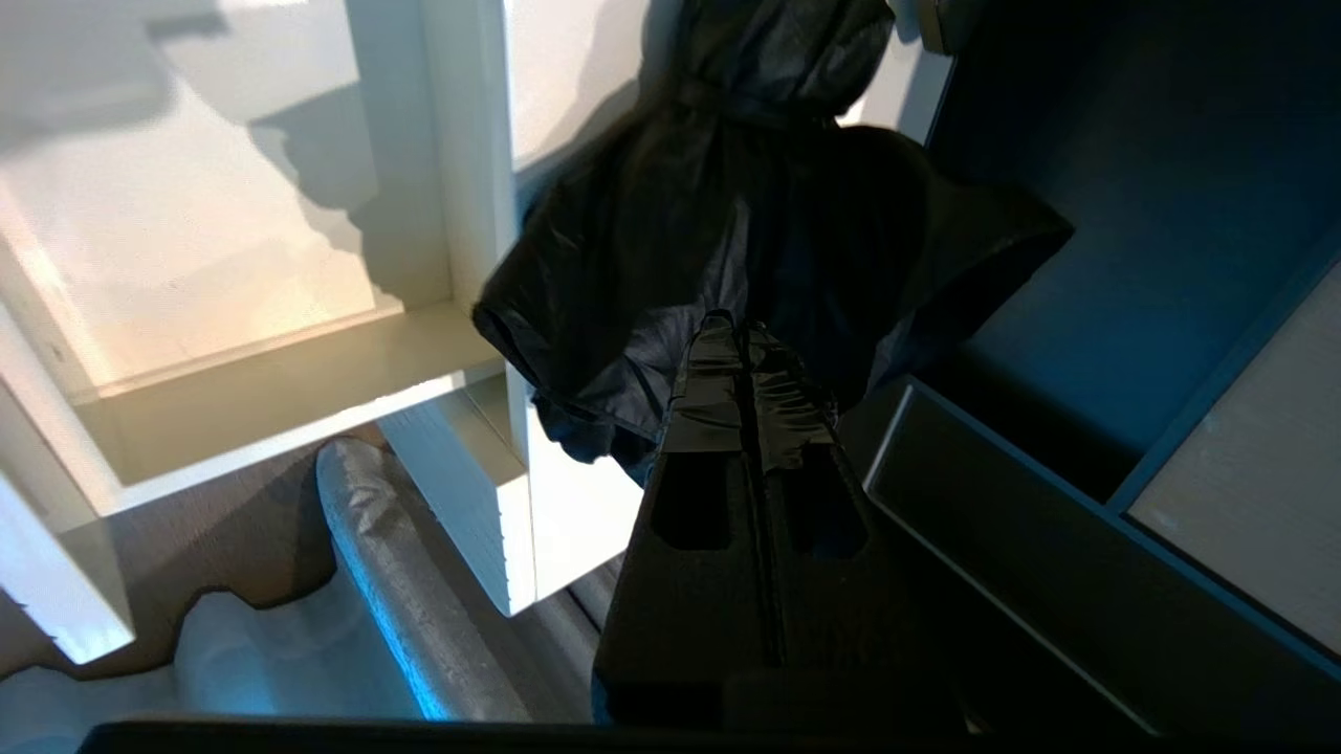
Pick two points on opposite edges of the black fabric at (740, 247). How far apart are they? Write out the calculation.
Actual size ≈ 13.8 cm
Opposite edges: (632, 116), (862, 396)
Size in the image = √((862 - 632)² + (396 - 116)²) = 362 px
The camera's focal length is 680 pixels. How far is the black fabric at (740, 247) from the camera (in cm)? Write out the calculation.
Depth = focal length × actual size / size in the image = 680 × 13.8 / 362 = 25.9 cm
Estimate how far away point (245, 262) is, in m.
0.31
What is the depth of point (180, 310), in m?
0.31
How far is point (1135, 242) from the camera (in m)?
0.43
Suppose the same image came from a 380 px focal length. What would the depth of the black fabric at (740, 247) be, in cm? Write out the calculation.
Depth = focal length × actual size / size in the image = 380 × 13.8 / 362 = 14.5 cm
